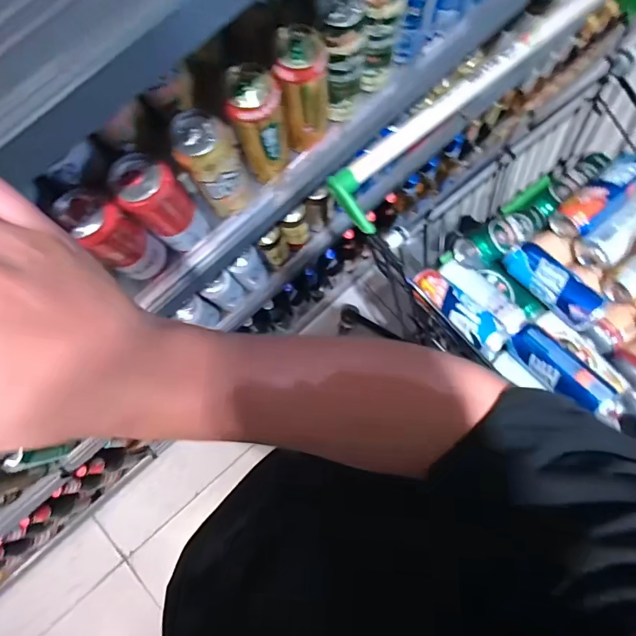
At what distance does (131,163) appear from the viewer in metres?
0.447

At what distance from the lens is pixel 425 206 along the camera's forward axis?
1.273 meters

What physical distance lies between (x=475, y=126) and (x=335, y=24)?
0.825 meters

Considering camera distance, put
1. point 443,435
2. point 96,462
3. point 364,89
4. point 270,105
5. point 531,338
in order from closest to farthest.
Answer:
point 443,435 < point 270,105 < point 364,89 < point 531,338 < point 96,462

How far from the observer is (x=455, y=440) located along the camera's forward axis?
0.809ft

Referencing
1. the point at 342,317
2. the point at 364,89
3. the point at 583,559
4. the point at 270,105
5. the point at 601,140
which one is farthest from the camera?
the point at 342,317

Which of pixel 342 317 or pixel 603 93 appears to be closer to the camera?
pixel 603 93

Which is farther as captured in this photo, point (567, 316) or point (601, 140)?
point (601, 140)

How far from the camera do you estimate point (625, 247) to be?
0.677m

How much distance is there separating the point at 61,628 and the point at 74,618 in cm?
4.9

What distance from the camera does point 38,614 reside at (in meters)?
1.523

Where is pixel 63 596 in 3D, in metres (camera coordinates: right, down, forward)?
(-0.926, 1.015, 1.528)

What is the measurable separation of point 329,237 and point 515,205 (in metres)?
0.403

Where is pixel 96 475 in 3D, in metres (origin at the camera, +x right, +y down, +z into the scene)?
(-0.595, 0.422, 1.126)

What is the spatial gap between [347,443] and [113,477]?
1.244m

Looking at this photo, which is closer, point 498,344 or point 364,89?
point 364,89

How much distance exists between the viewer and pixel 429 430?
247mm

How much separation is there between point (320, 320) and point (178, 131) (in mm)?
961

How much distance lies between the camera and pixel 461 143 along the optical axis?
3.838 ft

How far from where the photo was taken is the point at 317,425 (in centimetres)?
23.6

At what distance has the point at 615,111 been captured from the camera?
0.718 meters

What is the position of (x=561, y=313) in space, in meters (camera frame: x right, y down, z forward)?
(0.399, -0.008, 0.689)

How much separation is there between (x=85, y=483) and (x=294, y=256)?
0.835 metres
